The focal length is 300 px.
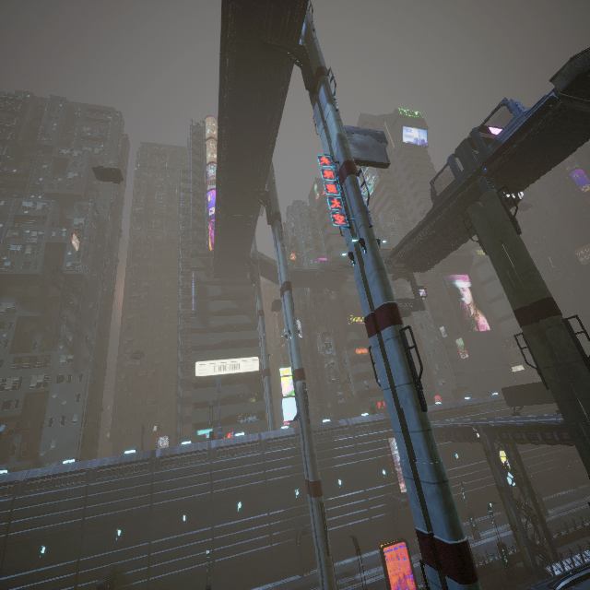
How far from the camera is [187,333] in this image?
53875 millimetres

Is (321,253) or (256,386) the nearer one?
(256,386)

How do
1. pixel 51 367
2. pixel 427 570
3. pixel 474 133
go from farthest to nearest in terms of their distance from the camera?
pixel 51 367 > pixel 474 133 > pixel 427 570

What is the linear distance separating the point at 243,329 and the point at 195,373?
37.1 feet

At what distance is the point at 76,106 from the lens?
6681cm

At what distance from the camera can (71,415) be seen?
43.3m

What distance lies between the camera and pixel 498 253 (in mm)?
19375

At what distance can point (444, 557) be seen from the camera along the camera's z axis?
34.2 feet

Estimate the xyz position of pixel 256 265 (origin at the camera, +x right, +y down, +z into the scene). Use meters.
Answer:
(-6.29, -4.93, 48.50)

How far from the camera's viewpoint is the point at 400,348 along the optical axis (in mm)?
12859

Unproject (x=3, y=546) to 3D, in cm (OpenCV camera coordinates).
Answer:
(-2640, 2273, 2669)

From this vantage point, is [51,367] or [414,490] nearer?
[414,490]

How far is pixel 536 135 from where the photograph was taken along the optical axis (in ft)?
61.7

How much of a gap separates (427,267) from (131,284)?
243 ft

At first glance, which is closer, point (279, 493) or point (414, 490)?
point (414, 490)

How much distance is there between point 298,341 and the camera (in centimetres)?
2833

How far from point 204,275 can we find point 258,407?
2564cm

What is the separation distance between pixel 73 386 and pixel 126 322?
3133 centimetres

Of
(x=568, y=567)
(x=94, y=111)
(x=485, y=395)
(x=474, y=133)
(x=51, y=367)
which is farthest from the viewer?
(x=94, y=111)

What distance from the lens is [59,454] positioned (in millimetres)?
41125

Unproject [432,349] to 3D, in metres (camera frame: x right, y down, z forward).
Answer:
(29.20, 11.62, 62.50)

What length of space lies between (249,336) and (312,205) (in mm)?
38229

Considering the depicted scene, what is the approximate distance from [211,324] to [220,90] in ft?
116
